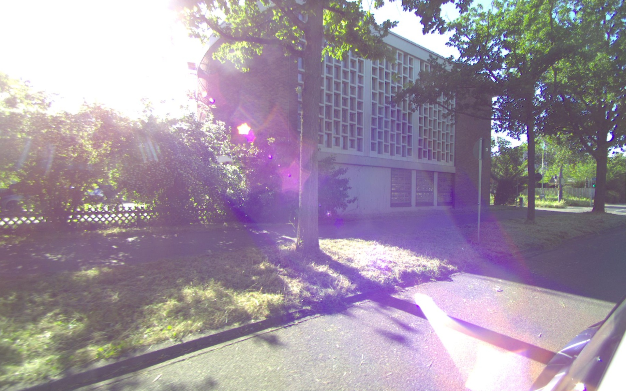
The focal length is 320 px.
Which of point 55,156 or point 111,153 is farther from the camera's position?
point 111,153

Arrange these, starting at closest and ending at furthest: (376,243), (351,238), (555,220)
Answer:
(376,243), (351,238), (555,220)

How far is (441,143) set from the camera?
22.8m

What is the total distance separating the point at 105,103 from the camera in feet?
31.5

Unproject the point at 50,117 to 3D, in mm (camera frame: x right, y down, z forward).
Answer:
(-6737, -1876, 8446)

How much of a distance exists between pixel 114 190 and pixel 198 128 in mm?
3087

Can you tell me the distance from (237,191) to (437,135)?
52.6 feet

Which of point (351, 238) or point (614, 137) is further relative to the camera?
point (614, 137)

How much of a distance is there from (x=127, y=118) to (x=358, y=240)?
819cm

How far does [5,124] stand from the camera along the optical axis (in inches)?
328

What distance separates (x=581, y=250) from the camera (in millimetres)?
8613

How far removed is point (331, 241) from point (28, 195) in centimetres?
849

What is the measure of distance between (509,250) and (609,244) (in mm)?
4379

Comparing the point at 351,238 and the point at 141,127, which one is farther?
the point at 141,127

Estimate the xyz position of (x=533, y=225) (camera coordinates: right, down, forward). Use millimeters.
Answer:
(8779, 1262, 12668)

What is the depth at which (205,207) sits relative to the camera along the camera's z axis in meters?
12.5

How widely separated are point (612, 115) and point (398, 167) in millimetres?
14180

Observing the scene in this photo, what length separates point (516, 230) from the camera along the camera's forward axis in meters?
11.2

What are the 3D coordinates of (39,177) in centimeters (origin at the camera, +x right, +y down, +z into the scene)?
(-653, -33, 787)

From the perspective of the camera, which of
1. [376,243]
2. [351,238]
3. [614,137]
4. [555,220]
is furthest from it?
[614,137]

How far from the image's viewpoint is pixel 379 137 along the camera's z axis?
741 inches

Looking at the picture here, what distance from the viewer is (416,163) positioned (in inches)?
817

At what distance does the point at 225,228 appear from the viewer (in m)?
10.8
